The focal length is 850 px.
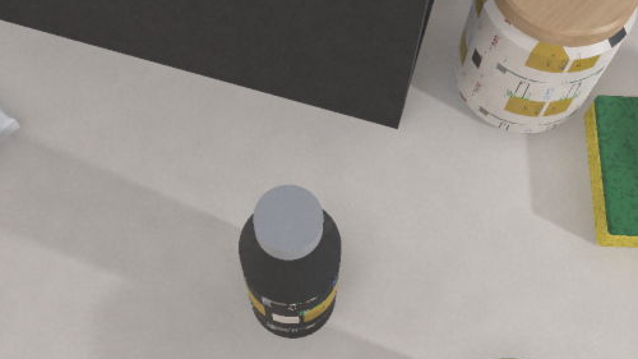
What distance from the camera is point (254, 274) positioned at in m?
0.392

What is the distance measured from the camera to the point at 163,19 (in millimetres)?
490

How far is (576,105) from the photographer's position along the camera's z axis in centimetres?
50.4

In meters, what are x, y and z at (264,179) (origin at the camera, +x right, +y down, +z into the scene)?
(-0.033, 0.000, 0.516)

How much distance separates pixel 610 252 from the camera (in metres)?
0.502

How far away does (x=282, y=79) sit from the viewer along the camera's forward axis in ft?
1.688

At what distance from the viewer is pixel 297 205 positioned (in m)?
0.367

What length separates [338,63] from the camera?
0.476 m

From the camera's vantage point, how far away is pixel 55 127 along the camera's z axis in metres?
0.528

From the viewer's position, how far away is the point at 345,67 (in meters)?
0.477
